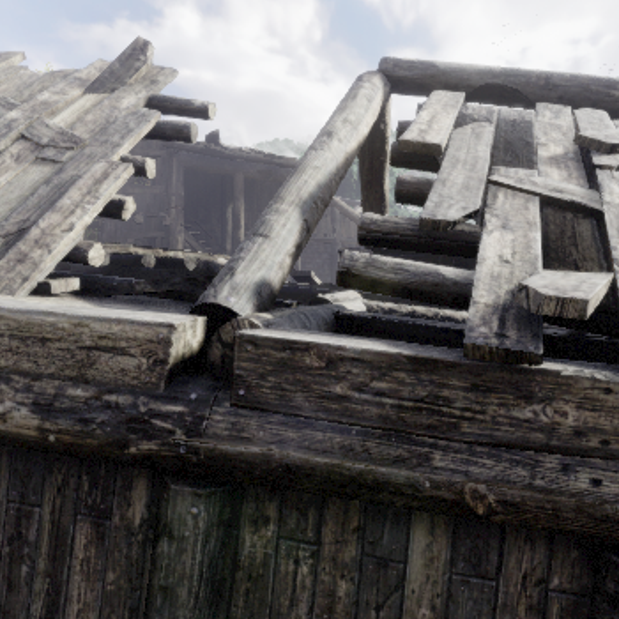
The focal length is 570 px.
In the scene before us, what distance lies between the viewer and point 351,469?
2870 mm

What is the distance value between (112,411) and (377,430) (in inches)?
58.9

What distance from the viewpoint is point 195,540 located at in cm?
306

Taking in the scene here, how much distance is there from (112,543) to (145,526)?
244 mm

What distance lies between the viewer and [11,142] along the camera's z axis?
6484mm

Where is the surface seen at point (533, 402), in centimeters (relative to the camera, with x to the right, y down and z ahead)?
(111, 47, 272)

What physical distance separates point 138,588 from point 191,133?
16.8 feet

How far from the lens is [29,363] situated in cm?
342

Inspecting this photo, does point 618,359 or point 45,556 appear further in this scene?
point 618,359

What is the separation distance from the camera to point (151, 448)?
3156 millimetres

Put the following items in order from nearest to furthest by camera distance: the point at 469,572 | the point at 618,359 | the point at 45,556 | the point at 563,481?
the point at 563,481
the point at 469,572
the point at 45,556
the point at 618,359

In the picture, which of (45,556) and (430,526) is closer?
(430,526)

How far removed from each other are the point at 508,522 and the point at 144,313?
2.41 meters

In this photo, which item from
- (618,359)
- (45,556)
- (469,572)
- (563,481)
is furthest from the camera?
(618,359)

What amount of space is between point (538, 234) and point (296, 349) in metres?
1.81

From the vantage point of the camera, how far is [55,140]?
253 inches

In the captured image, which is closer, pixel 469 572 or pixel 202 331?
pixel 469 572

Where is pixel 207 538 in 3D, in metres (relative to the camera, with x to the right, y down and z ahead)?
(-0.56, 1.27, 3.09)

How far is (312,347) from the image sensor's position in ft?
9.85

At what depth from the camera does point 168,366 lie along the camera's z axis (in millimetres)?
3233

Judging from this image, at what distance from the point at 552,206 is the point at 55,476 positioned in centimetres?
382

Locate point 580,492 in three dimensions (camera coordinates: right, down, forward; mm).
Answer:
(1303, 880, 2592)

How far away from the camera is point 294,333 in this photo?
3240 mm
